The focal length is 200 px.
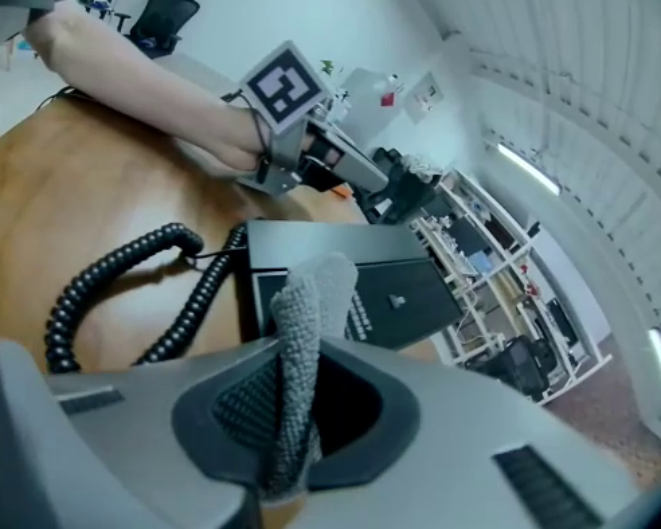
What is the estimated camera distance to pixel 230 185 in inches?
7.69

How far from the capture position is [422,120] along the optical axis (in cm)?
231.1

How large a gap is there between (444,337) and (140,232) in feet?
11.929

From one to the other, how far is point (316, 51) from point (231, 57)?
2.960 ft

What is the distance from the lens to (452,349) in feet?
9.330

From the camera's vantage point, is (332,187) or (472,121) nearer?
(332,187)

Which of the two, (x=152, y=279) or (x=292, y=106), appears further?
(x=292, y=106)

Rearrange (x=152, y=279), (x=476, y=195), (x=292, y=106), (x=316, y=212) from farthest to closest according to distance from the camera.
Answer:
(x=476, y=195)
(x=316, y=212)
(x=292, y=106)
(x=152, y=279)

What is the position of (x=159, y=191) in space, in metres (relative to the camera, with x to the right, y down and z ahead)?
(-0.138, -0.055, 0.122)

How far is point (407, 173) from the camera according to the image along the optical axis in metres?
1.700

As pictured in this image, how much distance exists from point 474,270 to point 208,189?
2985 mm

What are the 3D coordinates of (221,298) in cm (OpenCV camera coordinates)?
(-7.2, 2.5, 12.4)

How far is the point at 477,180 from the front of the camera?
3547 millimetres

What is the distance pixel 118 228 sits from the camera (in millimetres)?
87

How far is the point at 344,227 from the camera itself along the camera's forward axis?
18.3 centimetres

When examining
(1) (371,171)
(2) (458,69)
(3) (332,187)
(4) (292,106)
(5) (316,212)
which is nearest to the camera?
(4) (292,106)

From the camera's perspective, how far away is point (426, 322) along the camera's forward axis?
0.536 feet

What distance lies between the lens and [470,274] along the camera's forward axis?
2.369 m

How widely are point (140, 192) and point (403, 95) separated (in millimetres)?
2997

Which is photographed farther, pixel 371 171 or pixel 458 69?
pixel 458 69

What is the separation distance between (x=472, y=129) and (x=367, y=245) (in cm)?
396.1

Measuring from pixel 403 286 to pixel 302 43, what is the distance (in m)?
2.537

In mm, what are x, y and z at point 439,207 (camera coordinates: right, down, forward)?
(1782, -862, 3026)
